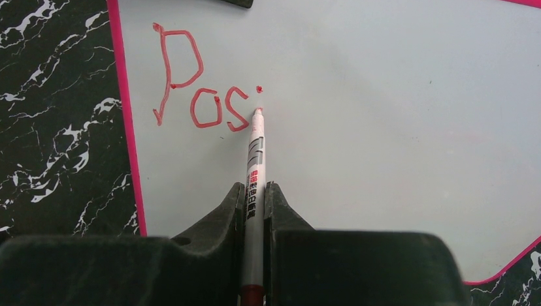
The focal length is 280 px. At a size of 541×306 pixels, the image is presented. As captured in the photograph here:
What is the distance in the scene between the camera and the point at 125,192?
13.33 inches

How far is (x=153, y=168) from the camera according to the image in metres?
0.225

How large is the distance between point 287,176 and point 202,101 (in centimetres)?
9.2

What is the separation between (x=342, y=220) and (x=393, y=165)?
0.074 m

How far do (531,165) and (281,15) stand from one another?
24.8 centimetres

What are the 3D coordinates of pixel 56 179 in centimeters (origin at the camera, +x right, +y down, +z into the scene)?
(-25.0, 3.1, 32.9)

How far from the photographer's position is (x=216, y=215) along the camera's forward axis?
0.096 m

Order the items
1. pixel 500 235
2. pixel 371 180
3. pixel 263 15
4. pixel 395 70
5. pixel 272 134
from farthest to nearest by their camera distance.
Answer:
1. pixel 500 235
2. pixel 371 180
3. pixel 272 134
4. pixel 395 70
5. pixel 263 15

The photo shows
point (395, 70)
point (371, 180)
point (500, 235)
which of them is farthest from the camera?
point (500, 235)

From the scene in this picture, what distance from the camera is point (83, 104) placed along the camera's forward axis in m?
0.355

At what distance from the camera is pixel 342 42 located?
0.571ft

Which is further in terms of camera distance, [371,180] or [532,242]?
[532,242]

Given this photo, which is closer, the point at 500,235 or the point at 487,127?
the point at 487,127

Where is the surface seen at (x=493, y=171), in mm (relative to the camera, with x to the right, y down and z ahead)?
(194, 16, 242)

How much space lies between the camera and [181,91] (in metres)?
0.189

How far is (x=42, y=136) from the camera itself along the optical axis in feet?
1.107

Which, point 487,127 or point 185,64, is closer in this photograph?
point 185,64

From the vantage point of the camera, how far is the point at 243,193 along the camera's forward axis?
0.411ft

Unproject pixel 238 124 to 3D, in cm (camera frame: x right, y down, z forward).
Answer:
(-2.3, -2.0, 20.6)

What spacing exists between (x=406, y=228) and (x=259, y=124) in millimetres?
201

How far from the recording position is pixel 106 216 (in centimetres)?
32.8

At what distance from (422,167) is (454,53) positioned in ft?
0.314

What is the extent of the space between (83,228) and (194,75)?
0.255 meters
